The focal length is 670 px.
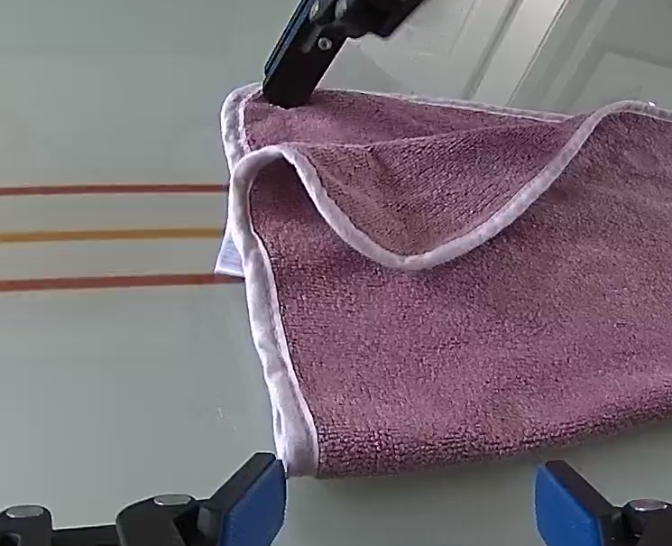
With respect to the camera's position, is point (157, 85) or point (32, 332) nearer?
point (32, 332)

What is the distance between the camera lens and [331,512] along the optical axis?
0.485 feet

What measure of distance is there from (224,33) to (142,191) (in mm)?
101

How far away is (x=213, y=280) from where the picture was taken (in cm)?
18.1

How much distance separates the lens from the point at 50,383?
14.8 centimetres

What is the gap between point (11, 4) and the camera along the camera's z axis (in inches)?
9.64

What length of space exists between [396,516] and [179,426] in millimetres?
55

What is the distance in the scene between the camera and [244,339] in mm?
170

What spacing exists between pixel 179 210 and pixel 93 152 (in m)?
0.037

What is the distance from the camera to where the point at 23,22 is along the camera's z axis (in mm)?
238

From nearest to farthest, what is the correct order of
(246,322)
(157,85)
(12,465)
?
(12,465) < (246,322) < (157,85)

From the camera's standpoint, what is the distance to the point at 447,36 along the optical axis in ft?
1.059

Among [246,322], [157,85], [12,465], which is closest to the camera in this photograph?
[12,465]

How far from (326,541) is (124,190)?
0.378 ft

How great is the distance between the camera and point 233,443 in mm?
151

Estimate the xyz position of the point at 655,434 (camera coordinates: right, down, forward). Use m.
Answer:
(0.099, 0.049, 0.189)

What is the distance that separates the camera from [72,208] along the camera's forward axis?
0.602ft

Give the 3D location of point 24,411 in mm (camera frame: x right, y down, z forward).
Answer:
(-72, 30, 142)

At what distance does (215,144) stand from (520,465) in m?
0.136

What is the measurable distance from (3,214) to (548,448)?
0.548 ft

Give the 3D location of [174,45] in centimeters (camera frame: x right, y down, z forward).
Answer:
(-6.4, -8.8, 24.9)
